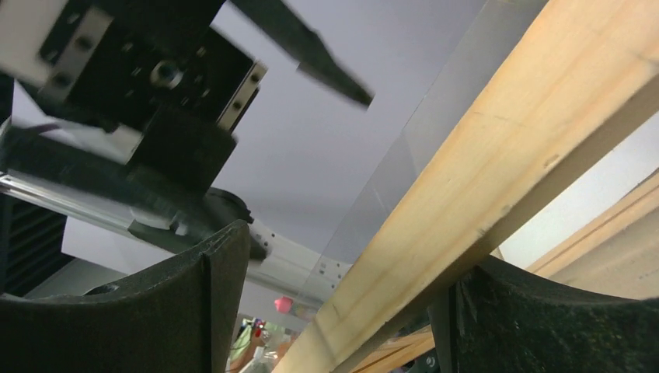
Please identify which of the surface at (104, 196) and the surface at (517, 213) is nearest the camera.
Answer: The surface at (517, 213)
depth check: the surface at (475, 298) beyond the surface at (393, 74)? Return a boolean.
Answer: False
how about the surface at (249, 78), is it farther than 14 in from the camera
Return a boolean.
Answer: False
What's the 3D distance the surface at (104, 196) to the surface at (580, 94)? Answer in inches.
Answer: 7.2 in
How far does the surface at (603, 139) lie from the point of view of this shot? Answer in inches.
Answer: 2.5 in
